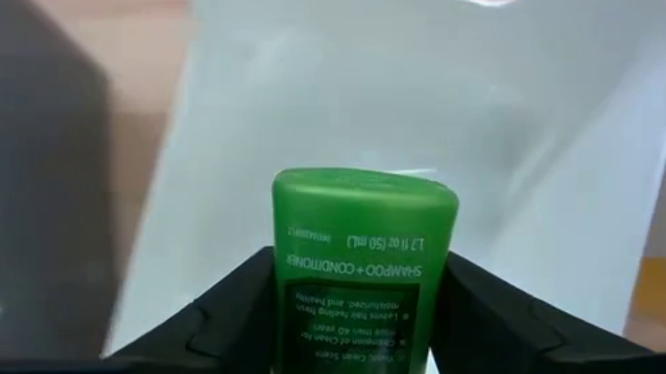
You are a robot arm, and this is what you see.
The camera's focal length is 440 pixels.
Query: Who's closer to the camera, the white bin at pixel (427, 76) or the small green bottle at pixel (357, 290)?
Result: The small green bottle.
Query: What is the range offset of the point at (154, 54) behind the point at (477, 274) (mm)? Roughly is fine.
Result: 108 millimetres.
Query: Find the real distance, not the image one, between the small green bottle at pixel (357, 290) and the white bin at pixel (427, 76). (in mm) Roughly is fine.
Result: 133 millimetres.
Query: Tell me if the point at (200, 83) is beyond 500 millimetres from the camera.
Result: No.
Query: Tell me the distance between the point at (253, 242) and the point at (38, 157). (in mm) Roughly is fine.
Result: 106 millimetres.
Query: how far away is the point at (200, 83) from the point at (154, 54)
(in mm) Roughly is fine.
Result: 25 millimetres.
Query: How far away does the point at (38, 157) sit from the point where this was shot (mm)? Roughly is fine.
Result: 193 millimetres.
